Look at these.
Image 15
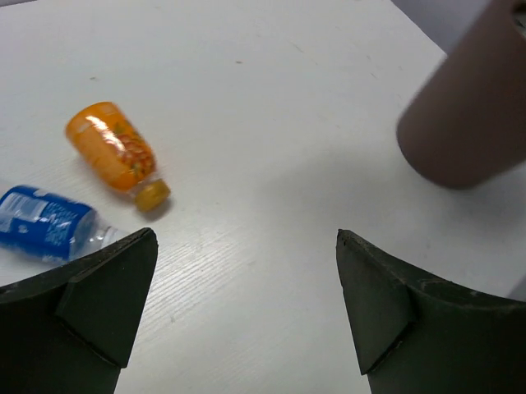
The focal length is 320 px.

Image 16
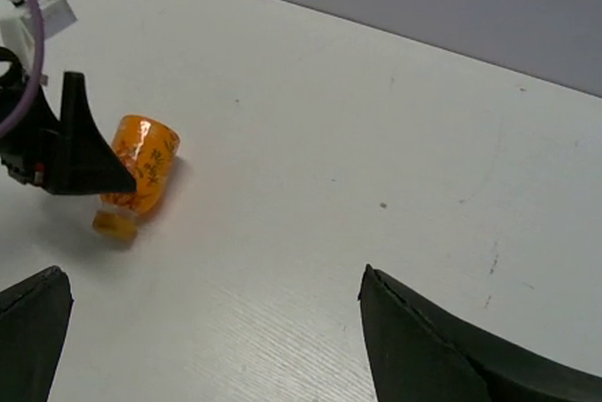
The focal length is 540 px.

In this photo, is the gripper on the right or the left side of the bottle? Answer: right
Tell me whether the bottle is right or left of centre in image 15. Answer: left
